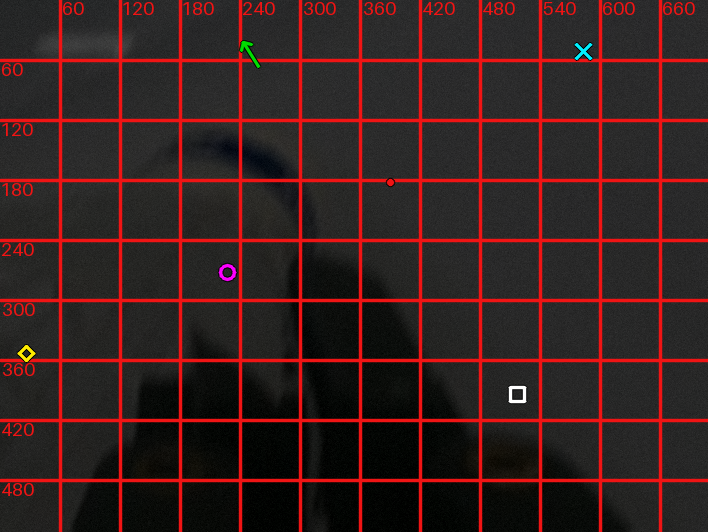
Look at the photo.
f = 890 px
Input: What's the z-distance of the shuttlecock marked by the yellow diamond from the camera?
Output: about 13.3 centimetres
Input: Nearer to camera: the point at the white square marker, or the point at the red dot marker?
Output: the point at the white square marker
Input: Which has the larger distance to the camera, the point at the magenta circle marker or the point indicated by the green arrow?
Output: the point indicated by the green arrow
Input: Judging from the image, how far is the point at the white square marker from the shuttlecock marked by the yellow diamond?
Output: about 7.6 centimetres
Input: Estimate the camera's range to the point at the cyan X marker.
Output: about 18.4 centimetres
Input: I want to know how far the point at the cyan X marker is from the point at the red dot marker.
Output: about 4.9 centimetres
